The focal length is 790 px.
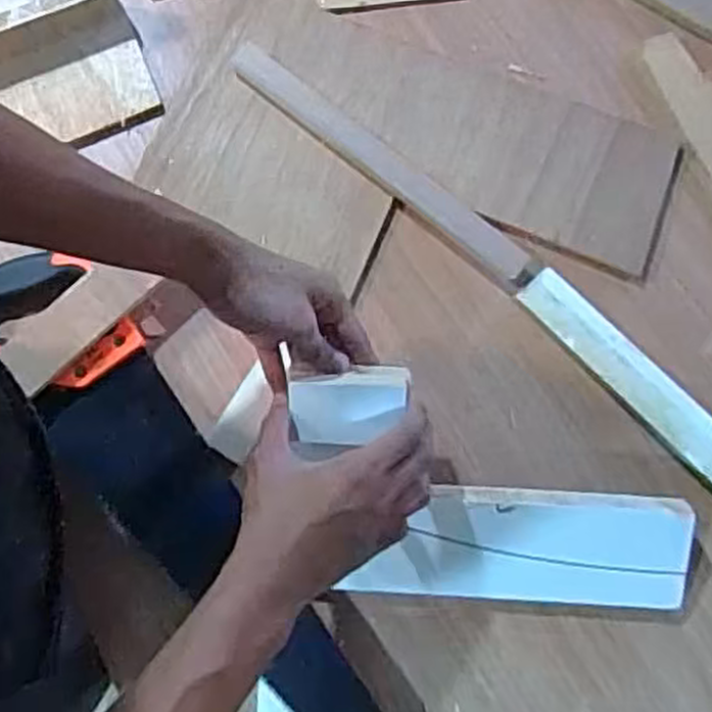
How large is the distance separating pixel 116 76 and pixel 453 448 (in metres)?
0.43

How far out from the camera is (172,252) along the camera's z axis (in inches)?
18.42

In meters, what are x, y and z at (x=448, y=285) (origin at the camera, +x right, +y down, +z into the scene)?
(0.075, -0.062, 0.668)

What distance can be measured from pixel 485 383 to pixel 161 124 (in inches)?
13.90

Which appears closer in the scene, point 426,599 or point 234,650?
point 234,650

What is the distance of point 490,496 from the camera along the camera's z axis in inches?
24.03

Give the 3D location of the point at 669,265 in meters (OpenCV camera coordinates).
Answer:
(0.256, -0.080, 0.680)

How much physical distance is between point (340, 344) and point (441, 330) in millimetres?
128

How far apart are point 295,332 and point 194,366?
0.17m

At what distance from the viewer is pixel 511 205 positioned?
0.68 metres

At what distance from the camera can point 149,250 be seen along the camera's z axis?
1.519 feet

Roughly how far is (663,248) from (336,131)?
29.0 centimetres

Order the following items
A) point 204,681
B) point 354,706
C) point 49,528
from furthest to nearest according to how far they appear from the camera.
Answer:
point 354,706 > point 49,528 > point 204,681

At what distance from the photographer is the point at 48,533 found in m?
0.50

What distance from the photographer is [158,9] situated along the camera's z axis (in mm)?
684

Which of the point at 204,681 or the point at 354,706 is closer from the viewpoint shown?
the point at 204,681

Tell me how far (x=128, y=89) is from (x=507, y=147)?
33.8 cm

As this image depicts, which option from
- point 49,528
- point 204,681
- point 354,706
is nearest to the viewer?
point 204,681

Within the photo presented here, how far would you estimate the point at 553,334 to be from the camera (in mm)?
665

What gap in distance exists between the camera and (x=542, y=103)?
691 millimetres

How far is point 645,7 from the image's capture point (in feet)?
2.31

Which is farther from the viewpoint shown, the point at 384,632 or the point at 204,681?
the point at 384,632

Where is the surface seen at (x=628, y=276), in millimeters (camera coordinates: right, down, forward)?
(221, -70, 675)
